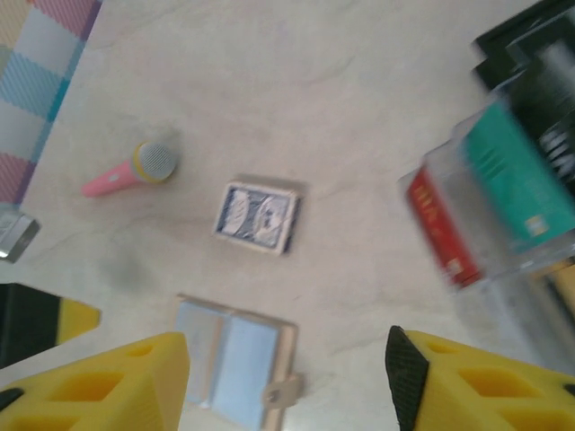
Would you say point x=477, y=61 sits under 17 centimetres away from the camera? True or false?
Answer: false
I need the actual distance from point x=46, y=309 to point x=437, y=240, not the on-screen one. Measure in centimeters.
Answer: about 30.3 centimetres
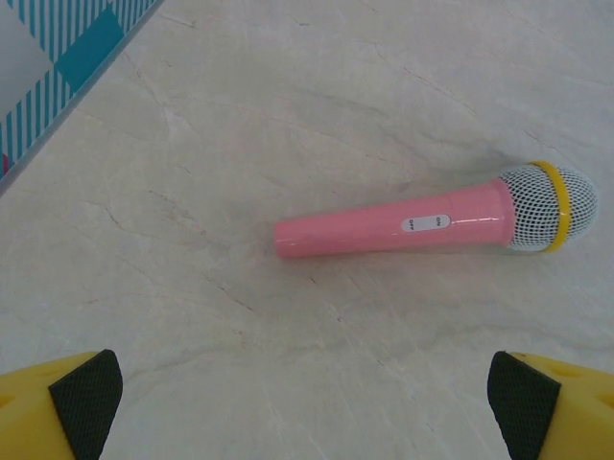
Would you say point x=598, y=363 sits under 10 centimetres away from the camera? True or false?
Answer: false
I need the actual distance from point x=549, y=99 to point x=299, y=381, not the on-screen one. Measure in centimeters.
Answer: about 27.2 centimetres
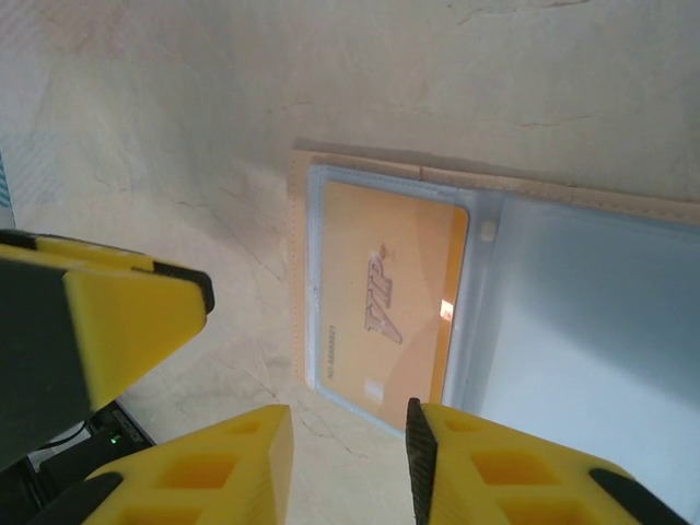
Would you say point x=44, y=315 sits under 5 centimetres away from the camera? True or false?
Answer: false
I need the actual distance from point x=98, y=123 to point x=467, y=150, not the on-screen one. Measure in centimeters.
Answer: about 25.1 centimetres
